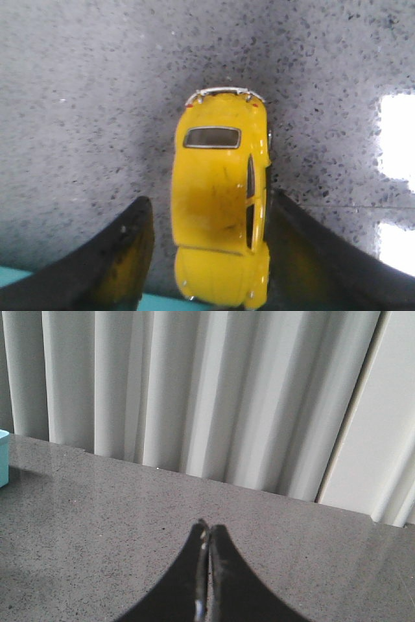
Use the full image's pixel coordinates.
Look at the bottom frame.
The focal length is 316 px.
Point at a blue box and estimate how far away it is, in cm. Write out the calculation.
Pixel: (3, 458)
Edge pixels: (5, 430), (5, 485)
Size in the image = 485 - 430 = 55 px
True size: about 10.1 cm
Depth = focal length * true size / size in the image = 316 * 10.1 / 55 = 58.0 cm
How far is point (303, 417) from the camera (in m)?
0.674
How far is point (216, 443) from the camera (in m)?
0.706
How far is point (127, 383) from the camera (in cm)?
70.6
